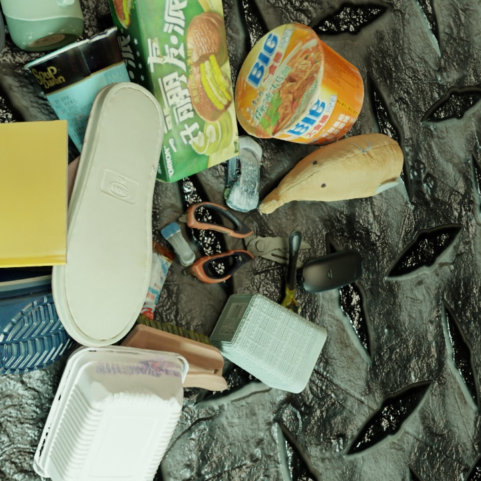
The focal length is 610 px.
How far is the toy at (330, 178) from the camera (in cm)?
83.1
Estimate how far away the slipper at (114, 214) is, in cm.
62.8
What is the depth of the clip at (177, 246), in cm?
76.4
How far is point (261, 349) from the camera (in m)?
0.737
